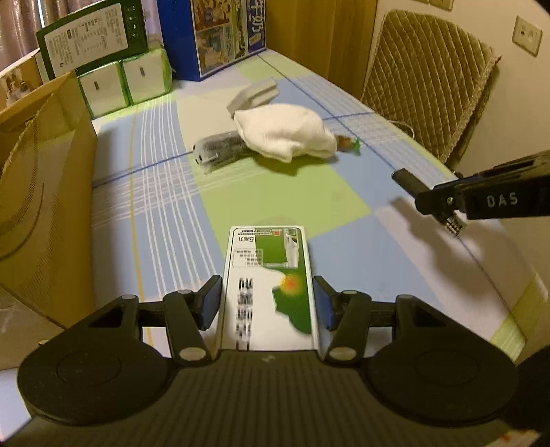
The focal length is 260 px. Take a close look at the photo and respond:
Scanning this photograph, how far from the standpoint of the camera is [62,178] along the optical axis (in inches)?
7.04

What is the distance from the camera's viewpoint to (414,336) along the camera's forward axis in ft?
0.20

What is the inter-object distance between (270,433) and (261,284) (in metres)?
0.11

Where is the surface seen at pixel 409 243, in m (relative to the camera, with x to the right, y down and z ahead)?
(0.134, 0.024, 0.217)

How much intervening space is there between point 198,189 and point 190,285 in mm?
109

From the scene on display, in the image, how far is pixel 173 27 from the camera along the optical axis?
376mm

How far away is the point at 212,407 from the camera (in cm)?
4.2

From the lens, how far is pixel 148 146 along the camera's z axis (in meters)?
0.32

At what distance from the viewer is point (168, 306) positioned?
8.6 cm

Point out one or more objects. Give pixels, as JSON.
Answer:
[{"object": "open brown paper bag", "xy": [41, 193]}]

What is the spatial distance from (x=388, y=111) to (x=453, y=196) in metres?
0.78

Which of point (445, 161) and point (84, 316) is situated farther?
point (445, 161)

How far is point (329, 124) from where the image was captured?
35.0 cm

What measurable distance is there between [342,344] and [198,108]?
15.89 inches

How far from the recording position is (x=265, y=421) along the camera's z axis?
40 mm

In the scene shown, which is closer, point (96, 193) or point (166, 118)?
point (96, 193)

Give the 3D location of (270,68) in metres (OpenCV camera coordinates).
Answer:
(0.004, -0.333, 0.503)

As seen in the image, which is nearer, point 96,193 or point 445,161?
point 96,193
